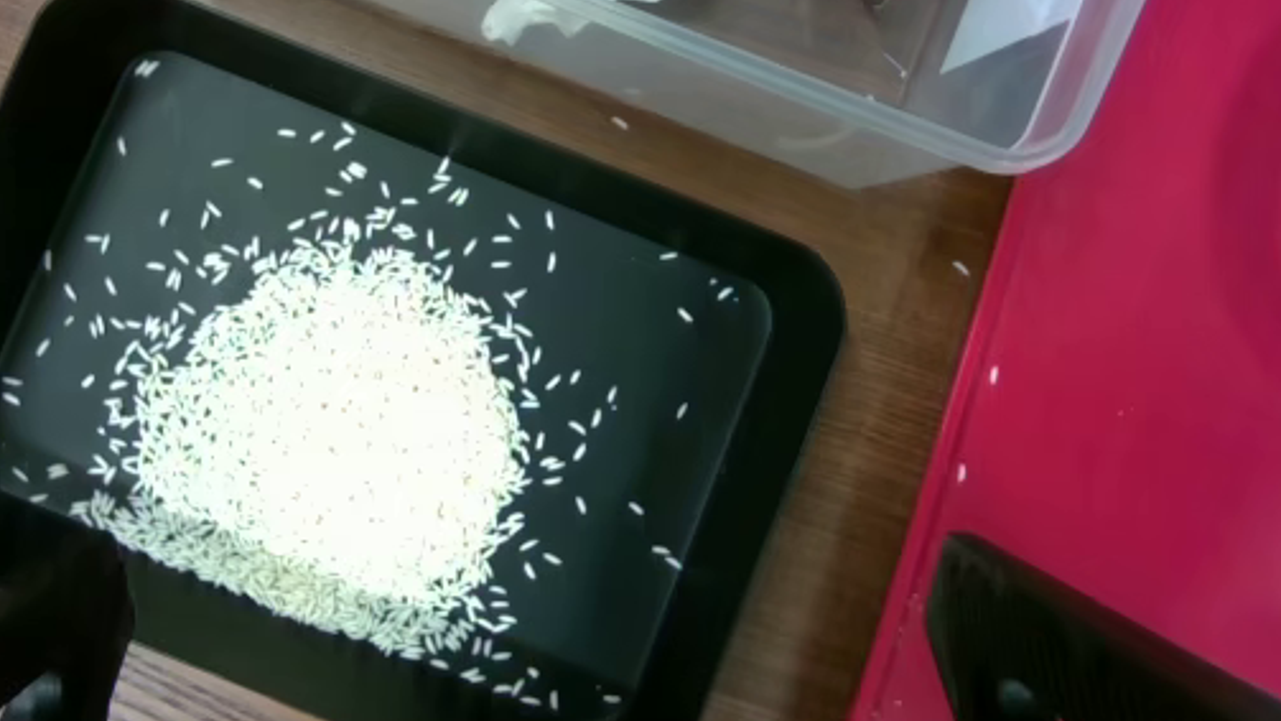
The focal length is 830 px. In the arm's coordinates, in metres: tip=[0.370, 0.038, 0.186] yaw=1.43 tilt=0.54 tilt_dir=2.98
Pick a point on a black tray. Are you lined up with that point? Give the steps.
Black tray: at (622, 622)
Spot straight below the gripper: (524, 427)
Gap right in the picture ≈ 0.035 m
Gap up in the picture ≈ -0.067 m
Picture right, in the arm's axes = (cos(yaw), sin(yaw)) = (cos(1.43), sin(1.43)) = (0.140, 0.990)
Picture up, in the arm's axes = (-sin(yaw), cos(yaw)) = (-0.990, 0.140)
Move = gap right * picture right + gap up * picture up = 0.035 * (0.140, 0.990) + (-0.067) * (-0.990, 0.140) = (0.071, 0.025) m
Goal = tip + move = (0.370, 0.038) + (0.071, 0.025) = (0.441, 0.063) m
Distance to move = sqrt(0.071^2 + 0.025^2) = 0.075 m
Lined up (within 0.02 m)? 0.075 >= 0.02, so no
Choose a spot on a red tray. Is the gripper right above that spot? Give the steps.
Red tray: at (1142, 457)
Spot straight below the gripper: (524, 427)
Gap right in the picture ≈ 0.219 m
Gap up in the picture ≈ -0.009 m
Picture right, in the arm's axes = (cos(yaw), sin(yaw)) = (cos(1.43), sin(1.43)) = (0.140, 0.990)
Picture up, in the arm's axes = (-sin(yaw), cos(yaw)) = (-0.990, 0.140)
Move = gap right * picture right + gap up * picture up = 0.219 * (0.140, 0.990) + (-0.009) * (-0.990, 0.140) = (0.040, 0.216) m
Goal = tip + move = (0.370, 0.038) + (0.040, 0.216) = (0.410, 0.254) m
Distance to move = sqrt(0.040^2 + 0.216^2) = 0.220 m
Lined up (within 0.02 m)? 0.220 >= 0.02, so no
